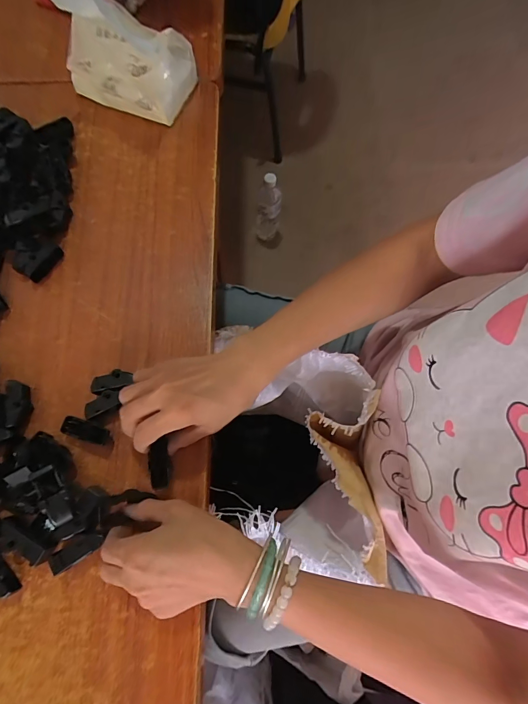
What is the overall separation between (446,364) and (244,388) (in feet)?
0.491

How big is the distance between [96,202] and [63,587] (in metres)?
0.403

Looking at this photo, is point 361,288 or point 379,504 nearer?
point 361,288

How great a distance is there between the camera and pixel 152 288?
0.378 meters

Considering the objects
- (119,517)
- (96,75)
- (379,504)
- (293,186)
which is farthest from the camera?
(293,186)

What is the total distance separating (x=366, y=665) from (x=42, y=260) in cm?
45.3

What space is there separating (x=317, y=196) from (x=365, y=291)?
124.2cm

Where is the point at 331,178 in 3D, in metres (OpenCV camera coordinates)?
(0.244, -0.648, 1.387)

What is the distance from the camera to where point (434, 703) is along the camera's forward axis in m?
0.221

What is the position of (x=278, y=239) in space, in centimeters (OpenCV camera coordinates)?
(3.8, -34.6, 112.7)

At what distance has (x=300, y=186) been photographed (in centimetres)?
134.5

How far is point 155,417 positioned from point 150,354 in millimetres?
105

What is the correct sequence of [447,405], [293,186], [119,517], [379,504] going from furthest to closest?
[293,186] → [379,504] → [119,517] → [447,405]

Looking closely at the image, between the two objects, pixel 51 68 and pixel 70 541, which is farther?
pixel 51 68

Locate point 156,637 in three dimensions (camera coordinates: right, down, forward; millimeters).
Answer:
(-91, 241, 272)

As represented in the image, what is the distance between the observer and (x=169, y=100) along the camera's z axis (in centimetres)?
43.3

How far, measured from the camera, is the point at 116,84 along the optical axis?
0.407 m

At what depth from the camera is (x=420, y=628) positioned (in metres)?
0.237

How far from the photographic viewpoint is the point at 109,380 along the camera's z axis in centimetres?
32.4

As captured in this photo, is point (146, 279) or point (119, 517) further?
point (146, 279)

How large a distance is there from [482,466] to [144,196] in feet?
1.368

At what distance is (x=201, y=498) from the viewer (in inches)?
12.21

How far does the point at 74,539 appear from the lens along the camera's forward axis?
273mm
